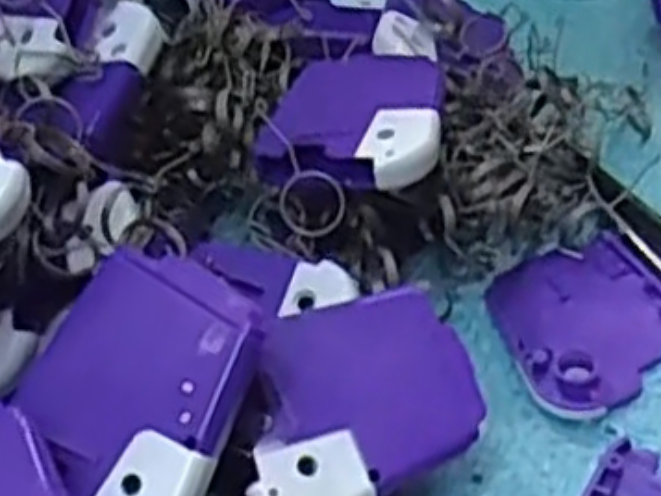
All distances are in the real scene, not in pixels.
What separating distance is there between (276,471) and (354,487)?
0.063ft

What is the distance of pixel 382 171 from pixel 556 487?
97mm

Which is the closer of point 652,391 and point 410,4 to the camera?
point 652,391

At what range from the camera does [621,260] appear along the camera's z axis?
369 mm

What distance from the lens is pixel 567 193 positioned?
373mm

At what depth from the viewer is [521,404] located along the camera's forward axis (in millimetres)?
341

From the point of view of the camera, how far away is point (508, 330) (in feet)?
1.174

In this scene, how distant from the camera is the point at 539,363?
13.45 inches

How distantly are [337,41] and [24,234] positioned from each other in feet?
0.476

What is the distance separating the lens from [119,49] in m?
0.350

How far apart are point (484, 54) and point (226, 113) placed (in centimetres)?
9.6

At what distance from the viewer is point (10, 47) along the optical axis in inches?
13.57

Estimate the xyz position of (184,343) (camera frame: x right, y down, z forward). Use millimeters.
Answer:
(-34, 22, 287)

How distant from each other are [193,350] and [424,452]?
6.5 centimetres

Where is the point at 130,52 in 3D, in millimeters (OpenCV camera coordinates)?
(-58, -56, 348)

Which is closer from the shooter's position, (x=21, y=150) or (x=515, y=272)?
(x=21, y=150)

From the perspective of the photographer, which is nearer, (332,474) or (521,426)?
(332,474)

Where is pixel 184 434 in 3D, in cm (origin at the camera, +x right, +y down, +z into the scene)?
(-3.3, 4.2, 27.8)

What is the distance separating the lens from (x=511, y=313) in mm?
362

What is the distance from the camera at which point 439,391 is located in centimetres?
30.9

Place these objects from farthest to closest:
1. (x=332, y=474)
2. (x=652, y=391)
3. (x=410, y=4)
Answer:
(x=410, y=4) → (x=652, y=391) → (x=332, y=474)

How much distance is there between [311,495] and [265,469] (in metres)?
0.013

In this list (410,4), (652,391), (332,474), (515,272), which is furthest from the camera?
(410,4)
